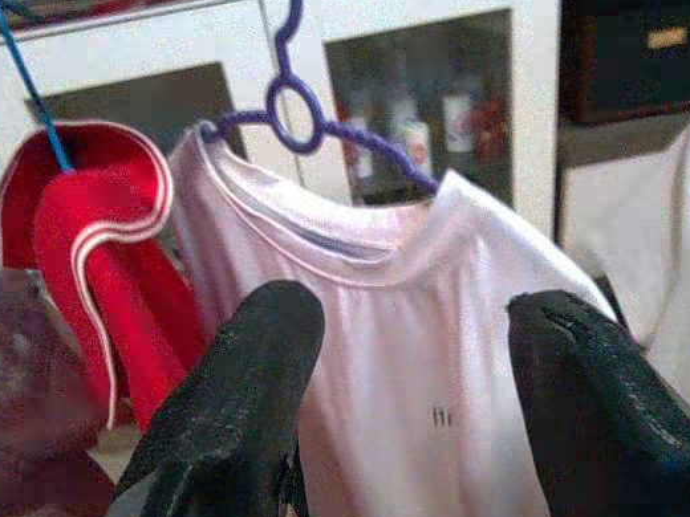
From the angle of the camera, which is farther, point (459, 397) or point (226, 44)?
point (226, 44)

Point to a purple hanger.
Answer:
(295,92)

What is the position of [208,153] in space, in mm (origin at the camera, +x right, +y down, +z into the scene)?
(-76, -59, 307)

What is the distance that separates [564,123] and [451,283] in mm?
720

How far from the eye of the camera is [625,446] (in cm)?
6.2

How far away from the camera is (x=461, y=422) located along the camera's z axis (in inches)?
11.25

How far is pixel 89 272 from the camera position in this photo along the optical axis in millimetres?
211

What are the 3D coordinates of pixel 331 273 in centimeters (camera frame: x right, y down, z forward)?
(-0.7, 0.8, 29.3)

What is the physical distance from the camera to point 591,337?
0.240ft

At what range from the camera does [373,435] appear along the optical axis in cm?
33.4

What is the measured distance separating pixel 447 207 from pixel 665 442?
0.625 feet

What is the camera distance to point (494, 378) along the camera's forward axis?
0.266 metres

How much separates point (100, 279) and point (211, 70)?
1.787ft

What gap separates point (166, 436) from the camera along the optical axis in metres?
0.063

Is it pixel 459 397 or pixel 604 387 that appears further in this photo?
pixel 459 397

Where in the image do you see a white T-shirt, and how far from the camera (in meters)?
(430, 391), 0.302 meters

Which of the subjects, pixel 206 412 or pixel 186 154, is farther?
pixel 186 154

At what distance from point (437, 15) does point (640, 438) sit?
74.1cm

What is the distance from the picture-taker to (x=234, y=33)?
66.4 cm
